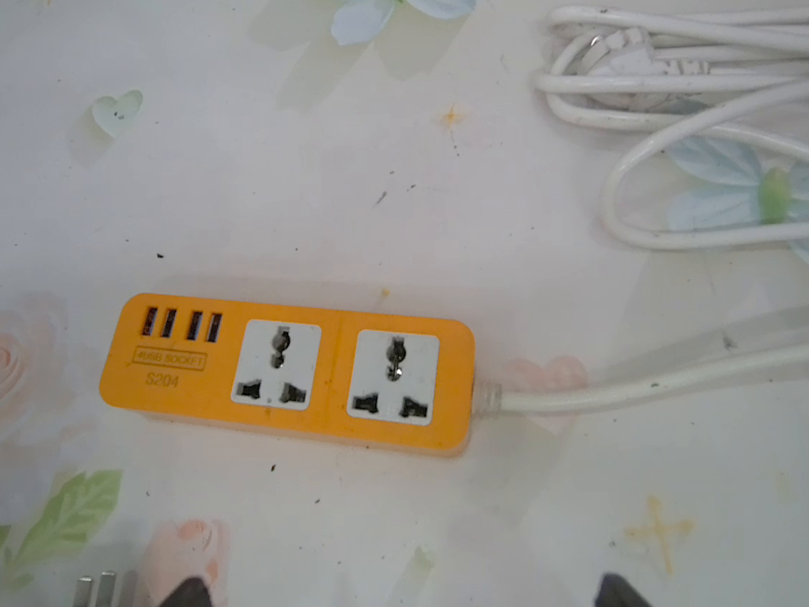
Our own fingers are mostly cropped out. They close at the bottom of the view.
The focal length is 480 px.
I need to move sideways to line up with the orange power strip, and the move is 4.2 cm left.
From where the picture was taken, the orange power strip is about 19.7 cm away.
